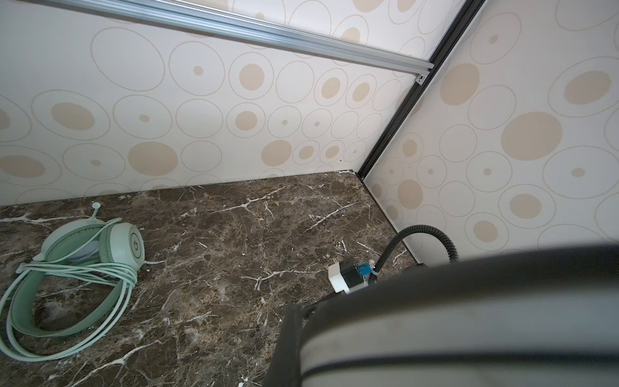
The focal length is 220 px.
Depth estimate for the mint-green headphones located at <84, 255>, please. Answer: 408 mm
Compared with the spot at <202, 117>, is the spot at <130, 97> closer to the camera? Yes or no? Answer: yes
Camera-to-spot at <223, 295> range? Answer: 498 mm
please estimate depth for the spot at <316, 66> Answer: 543 mm
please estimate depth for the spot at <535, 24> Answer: 487 mm
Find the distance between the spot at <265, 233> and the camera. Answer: 629 mm
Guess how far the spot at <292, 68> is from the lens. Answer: 523 mm
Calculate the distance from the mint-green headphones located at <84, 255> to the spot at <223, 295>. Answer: 269 mm
